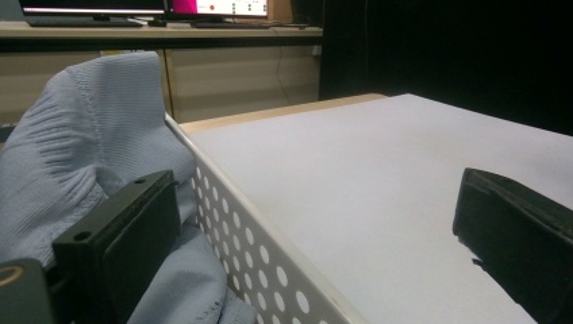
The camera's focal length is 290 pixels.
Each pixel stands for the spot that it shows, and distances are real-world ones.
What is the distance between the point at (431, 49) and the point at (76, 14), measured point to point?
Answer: 1.635 meters
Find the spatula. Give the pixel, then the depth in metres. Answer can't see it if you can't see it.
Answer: can't see it
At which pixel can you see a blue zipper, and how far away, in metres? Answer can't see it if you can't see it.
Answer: can't see it
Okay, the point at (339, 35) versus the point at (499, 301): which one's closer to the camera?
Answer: the point at (499, 301)
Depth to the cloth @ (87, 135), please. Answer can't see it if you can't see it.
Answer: 0.157 meters
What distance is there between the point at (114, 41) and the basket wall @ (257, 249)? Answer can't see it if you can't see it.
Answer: 1.316 meters
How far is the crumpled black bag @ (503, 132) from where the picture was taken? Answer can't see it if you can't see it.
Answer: can't see it
